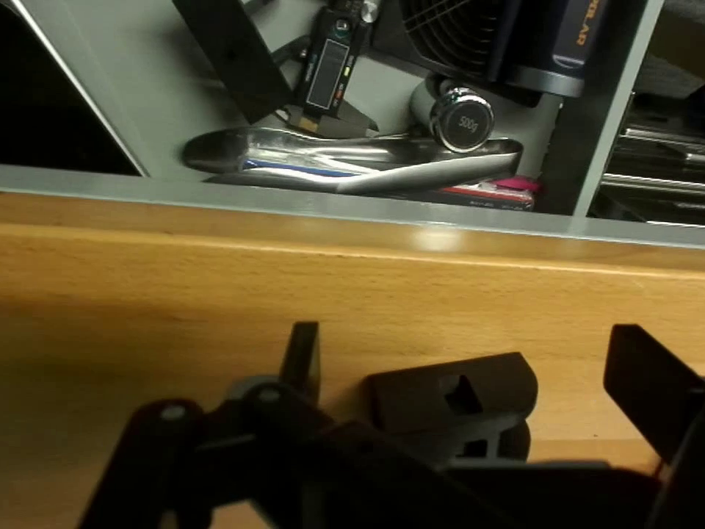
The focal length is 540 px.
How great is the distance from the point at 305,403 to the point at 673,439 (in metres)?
0.088

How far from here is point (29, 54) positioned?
11.44 inches

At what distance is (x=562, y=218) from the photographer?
0.332 metres

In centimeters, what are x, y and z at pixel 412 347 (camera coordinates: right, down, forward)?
(3.1, 4.3, 27.5)

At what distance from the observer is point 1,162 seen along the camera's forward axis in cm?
30.9

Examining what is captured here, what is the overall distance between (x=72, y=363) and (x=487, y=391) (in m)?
0.197

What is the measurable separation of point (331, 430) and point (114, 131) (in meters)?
0.291

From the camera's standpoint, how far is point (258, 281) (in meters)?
0.243

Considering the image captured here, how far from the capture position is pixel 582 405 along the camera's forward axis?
0.316 metres

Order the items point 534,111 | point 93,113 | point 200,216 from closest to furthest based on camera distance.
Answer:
point 200,216
point 93,113
point 534,111

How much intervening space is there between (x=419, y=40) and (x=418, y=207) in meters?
0.115

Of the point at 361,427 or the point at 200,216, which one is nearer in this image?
the point at 361,427

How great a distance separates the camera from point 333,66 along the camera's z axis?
332mm

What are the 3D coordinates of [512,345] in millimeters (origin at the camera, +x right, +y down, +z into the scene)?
(85, 43, 286)

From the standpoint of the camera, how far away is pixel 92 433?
0.872 ft

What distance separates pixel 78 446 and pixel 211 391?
0.232ft

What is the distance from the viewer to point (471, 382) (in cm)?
27.4

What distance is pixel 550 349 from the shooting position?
0.956 ft

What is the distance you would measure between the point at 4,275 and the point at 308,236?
0.125m

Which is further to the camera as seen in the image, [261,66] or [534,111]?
[534,111]

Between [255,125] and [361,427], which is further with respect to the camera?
[255,125]

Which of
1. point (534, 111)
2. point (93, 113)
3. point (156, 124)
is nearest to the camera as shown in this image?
point (93, 113)

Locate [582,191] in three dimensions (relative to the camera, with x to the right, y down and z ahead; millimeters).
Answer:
(156, -50, 363)
